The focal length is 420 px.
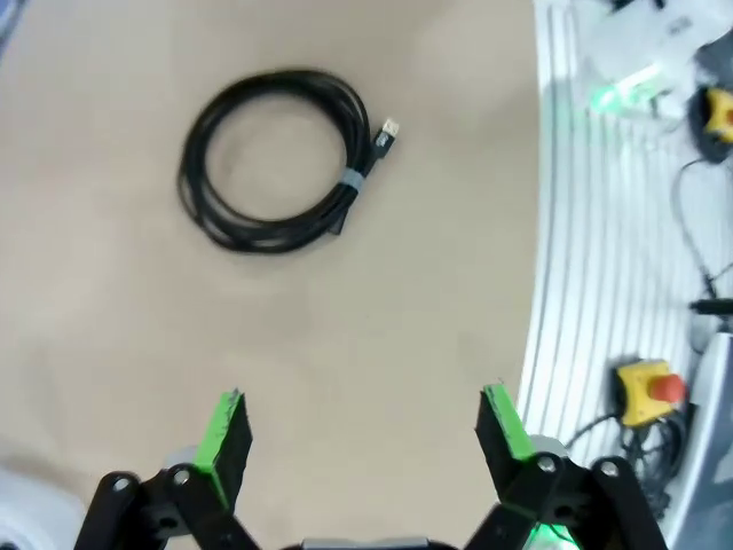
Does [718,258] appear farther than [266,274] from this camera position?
Yes

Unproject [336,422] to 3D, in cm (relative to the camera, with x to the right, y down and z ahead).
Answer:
(-2.3, 11.2, 31.9)

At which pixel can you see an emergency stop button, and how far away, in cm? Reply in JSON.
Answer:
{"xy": [655, 389], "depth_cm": 43.3}

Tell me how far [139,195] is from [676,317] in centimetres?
72.9

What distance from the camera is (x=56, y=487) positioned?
0.286 m

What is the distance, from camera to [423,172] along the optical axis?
0.333m

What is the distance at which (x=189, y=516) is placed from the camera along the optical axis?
78mm

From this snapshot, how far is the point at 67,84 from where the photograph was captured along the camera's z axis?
29.9cm

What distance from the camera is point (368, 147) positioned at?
315mm

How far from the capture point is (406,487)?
1.060 feet

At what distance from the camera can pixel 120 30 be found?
306 mm

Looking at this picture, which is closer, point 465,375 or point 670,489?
point 465,375

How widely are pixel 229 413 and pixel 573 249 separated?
50.9cm

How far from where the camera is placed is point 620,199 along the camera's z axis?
519mm

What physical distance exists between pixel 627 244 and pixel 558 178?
0.147 meters

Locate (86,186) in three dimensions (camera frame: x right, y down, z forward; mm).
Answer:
(-244, -84, 300)

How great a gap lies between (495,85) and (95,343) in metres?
0.424

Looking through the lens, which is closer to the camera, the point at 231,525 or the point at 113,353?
the point at 231,525

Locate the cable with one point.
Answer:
[280,158]
